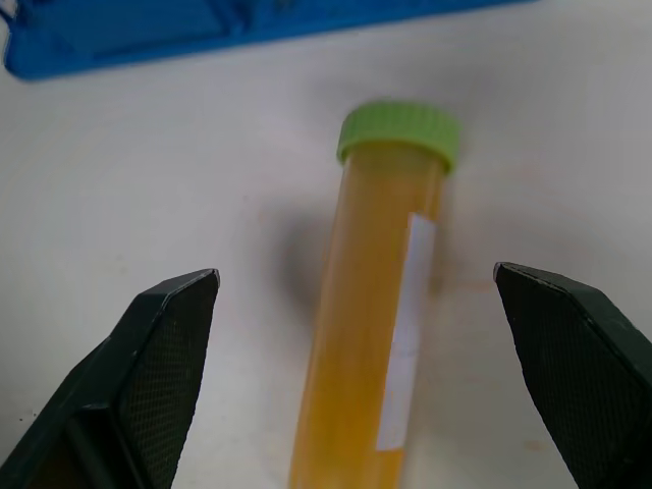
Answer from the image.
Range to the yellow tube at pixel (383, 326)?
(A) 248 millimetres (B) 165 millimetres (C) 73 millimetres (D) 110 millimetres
D

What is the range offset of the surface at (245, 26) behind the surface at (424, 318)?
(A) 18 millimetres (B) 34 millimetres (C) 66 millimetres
B

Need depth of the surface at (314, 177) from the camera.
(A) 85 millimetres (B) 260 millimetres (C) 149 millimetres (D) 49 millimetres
C

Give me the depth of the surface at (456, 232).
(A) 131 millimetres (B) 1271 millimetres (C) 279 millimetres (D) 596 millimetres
A

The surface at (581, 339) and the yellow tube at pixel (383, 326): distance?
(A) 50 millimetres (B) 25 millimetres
A

